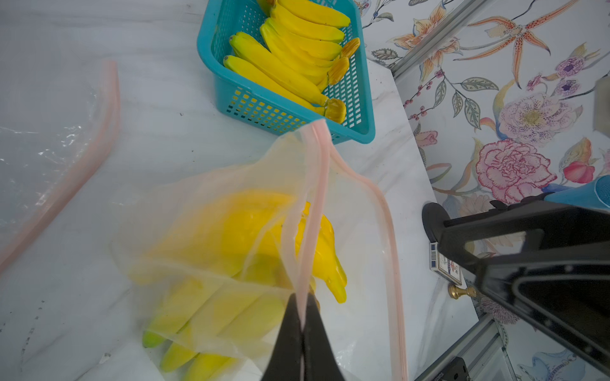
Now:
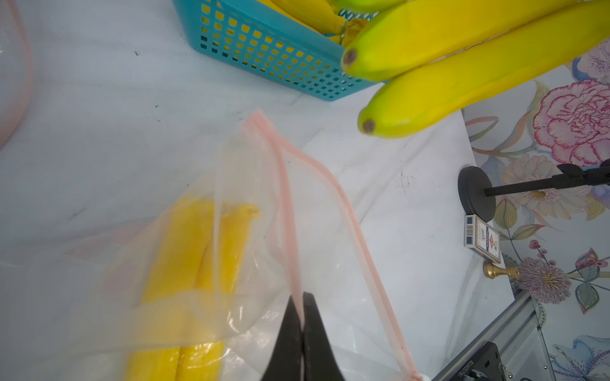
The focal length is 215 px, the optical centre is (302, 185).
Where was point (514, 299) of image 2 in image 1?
[478, 320]
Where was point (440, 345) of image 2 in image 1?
[412, 356]
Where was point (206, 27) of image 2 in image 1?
[235, 101]
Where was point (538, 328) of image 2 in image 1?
[503, 348]
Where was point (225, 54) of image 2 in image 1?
[243, 116]
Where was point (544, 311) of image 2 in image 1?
[506, 332]
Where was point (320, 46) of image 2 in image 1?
[311, 117]
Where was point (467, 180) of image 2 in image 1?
[428, 213]
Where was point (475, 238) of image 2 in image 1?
[438, 262]
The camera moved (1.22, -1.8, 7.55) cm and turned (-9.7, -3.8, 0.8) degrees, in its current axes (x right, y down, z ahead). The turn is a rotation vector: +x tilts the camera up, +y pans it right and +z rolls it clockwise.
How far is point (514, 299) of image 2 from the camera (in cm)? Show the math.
In image 1: (478, 320)
Lens distortion: small, but non-square pixels can throw off triangulation
Estimated depth: about 45.2 cm
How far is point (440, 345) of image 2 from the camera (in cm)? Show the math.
In image 1: (412, 356)
Lens distortion: small, but non-square pixels can throw off triangulation
Estimated depth: about 32.3 cm
